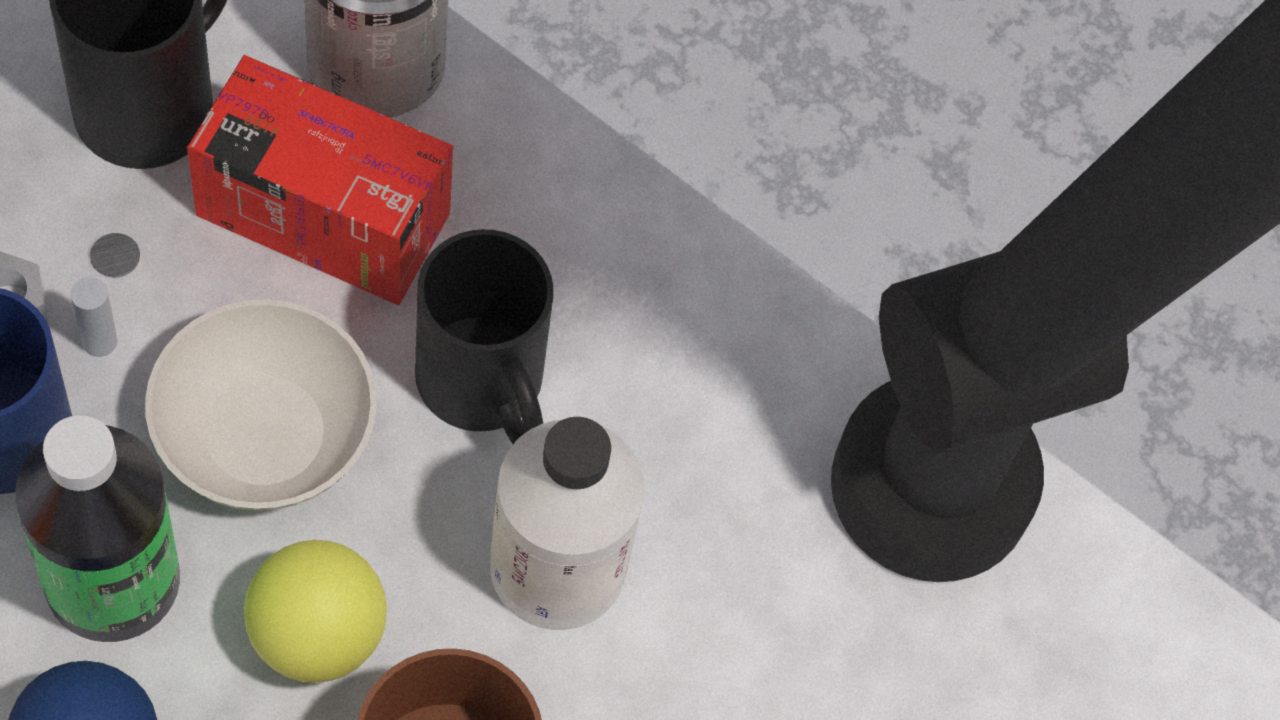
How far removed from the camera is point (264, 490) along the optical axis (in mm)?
1309

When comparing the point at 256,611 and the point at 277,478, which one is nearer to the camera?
the point at 256,611

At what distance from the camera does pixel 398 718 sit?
126.8 centimetres

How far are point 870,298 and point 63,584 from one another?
46.06 inches

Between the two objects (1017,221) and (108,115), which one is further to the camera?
(1017,221)

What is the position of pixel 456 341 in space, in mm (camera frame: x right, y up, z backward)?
(-87, 9, -1257)

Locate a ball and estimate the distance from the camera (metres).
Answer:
(315, 611), 1.224 metres

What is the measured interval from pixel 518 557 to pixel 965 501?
8.73 inches

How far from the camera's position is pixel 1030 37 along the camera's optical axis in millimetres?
2407

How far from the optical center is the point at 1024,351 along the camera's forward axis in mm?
1107

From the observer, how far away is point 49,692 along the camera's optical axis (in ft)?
3.93

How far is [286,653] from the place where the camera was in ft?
4.04

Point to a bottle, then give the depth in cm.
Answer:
(565, 523), 120.0 cm

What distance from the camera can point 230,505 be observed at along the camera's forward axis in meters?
1.27

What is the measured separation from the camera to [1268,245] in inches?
91.93

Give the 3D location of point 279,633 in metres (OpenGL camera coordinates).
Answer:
(-0.167, -0.126, -1.227)

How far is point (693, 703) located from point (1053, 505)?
21.6 cm

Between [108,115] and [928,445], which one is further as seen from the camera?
[108,115]

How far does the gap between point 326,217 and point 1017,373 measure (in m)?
0.37
